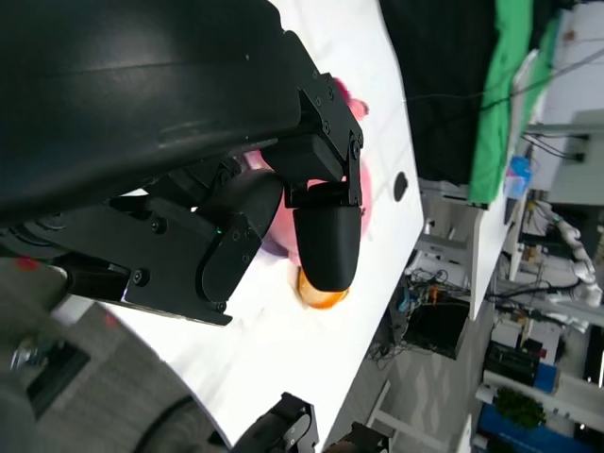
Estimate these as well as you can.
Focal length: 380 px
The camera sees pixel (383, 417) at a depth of 10 feet.
